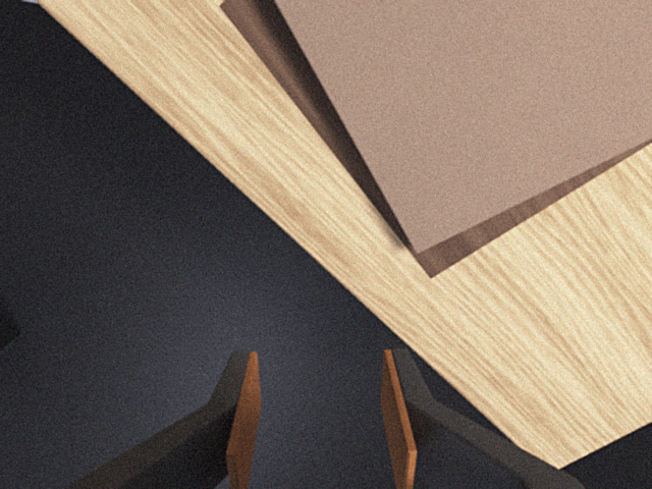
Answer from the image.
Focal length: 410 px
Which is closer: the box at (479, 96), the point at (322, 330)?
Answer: box at (479, 96)
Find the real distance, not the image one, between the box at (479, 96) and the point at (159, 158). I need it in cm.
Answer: 82.3
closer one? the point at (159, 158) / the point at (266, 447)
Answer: point at (159, 158)
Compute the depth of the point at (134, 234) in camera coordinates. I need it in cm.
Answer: 101.1
